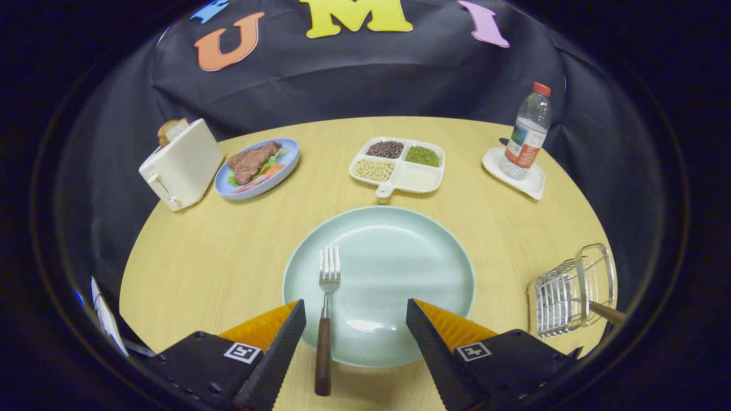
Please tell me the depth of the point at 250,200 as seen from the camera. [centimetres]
32.6 cm, roughly.

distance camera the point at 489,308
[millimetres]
Maybe 163 mm.

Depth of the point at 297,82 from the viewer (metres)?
Close to 0.560 m.

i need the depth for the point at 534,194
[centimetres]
Roughly 27.5 cm from the viewpoint.

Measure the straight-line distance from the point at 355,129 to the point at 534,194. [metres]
About 0.466 m.

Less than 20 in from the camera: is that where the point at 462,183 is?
Yes

